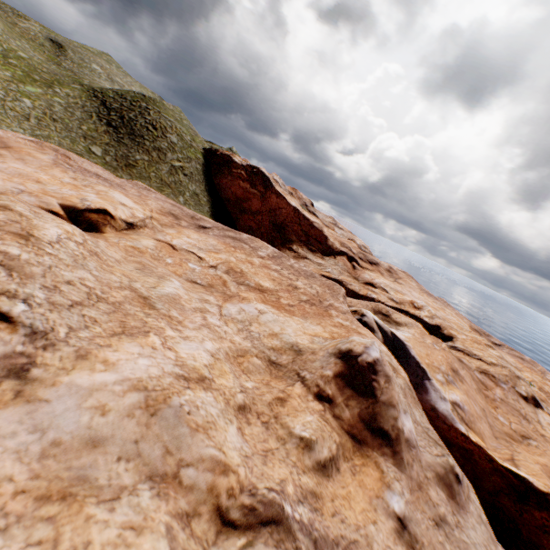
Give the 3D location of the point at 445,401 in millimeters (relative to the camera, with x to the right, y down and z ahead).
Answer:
(11088, 8196, 19002)

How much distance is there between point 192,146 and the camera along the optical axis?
136 ft

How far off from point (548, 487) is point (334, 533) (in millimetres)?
15023

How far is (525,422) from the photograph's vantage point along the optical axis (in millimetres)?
24174

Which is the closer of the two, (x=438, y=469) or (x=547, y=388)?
(x=438, y=469)

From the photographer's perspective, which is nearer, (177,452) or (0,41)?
(177,452)

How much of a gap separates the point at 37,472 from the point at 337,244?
42224 mm

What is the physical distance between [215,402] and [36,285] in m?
7.22

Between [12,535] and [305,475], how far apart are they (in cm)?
761

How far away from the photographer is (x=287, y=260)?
26.8 metres

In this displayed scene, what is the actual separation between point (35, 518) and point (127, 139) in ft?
124

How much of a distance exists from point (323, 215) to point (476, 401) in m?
44.9

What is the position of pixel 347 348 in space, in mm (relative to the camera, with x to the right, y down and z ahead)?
(3683, 3727, 14782)

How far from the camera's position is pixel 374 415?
42.3 feet

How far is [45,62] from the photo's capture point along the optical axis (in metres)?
45.0

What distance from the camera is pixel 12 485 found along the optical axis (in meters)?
5.67

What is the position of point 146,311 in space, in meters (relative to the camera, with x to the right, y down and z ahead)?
(-5.63, 1.59, 12.74)

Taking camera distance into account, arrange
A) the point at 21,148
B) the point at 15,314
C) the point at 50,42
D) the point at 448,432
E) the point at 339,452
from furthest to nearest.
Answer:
1. the point at 50,42
2. the point at 21,148
3. the point at 448,432
4. the point at 339,452
5. the point at 15,314

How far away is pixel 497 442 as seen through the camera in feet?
64.4

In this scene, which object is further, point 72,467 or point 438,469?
point 438,469

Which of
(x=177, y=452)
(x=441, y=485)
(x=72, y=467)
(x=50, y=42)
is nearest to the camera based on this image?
(x=72, y=467)

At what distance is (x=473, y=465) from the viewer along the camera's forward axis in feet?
58.1

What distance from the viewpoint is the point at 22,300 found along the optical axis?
911cm
